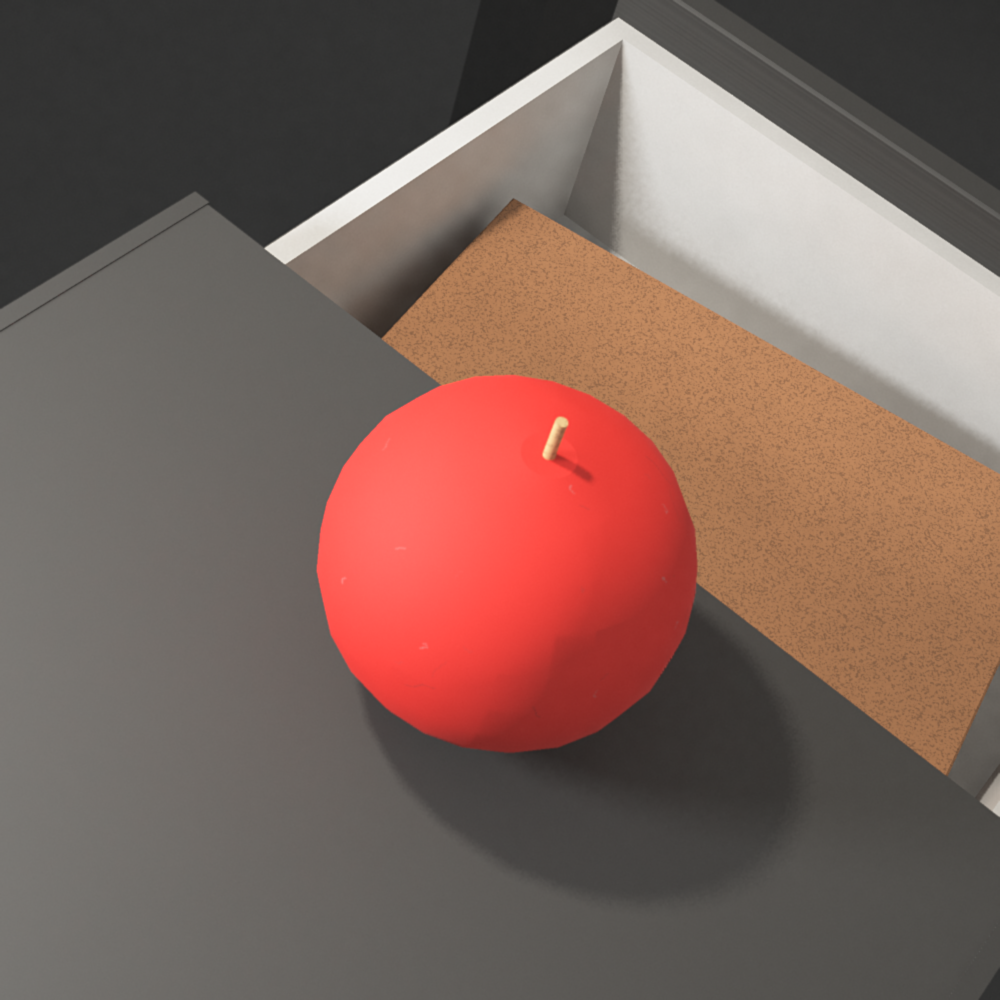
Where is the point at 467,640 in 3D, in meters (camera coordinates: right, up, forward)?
(-0.006, -0.027, 0.340)

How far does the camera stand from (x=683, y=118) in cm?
60.2

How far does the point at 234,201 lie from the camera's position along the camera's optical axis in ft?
6.910

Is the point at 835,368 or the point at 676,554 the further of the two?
the point at 835,368

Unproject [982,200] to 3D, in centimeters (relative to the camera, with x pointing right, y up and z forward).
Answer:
(15.1, 9.4, 55.8)

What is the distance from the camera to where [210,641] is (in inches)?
15.41

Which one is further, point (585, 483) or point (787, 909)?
point (787, 909)

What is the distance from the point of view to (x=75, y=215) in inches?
80.18

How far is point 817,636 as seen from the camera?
0.510 meters

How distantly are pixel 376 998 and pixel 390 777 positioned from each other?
0.049 metres

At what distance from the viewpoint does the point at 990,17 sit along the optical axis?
8.847 feet

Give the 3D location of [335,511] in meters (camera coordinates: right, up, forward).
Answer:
(-0.033, -0.002, 0.362)

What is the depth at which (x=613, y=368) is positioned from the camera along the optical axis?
0.557 m

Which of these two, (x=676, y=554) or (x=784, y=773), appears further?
(x=784, y=773)

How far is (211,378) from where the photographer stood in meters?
0.437

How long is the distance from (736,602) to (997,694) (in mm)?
114

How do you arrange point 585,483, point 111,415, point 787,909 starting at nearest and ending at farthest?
point 585,483
point 787,909
point 111,415

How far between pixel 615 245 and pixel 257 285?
8.88 inches

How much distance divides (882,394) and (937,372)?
0.025 meters

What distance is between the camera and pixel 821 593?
1.706 feet

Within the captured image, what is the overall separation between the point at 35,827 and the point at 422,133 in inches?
77.50

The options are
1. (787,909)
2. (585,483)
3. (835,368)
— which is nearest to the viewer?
(585,483)

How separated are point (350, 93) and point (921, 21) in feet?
3.022
